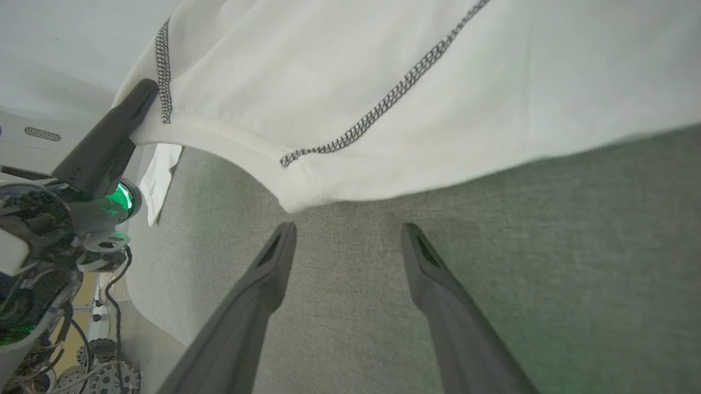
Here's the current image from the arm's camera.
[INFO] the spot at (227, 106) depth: 16.7 centimetres
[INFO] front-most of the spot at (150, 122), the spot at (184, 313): The spot at (150, 122)
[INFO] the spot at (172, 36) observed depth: 17.6 centimetres
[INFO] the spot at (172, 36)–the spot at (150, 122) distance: 6.0 centimetres
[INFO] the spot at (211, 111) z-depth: 17.1 centimetres
